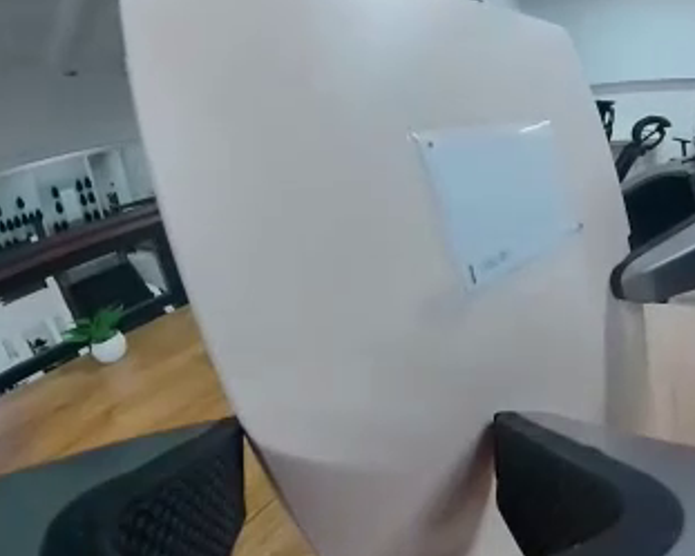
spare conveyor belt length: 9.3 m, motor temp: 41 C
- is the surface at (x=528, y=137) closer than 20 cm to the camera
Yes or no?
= Yes
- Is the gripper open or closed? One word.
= Open
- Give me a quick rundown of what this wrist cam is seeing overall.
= A large pale, smooth object fills the middle of the view, with a clear rectangular patch on its surface and dark gripper jaws on either side at the bottom. Behind it there's a wooden surface with a small green plant in a round white pot, plus shelves holding rows of dark items on the left. Some dark and grey equipment is visible on the right.
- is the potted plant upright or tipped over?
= Upright
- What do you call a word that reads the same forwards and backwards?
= It's called a palindrome.
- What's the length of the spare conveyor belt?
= 9.3 m
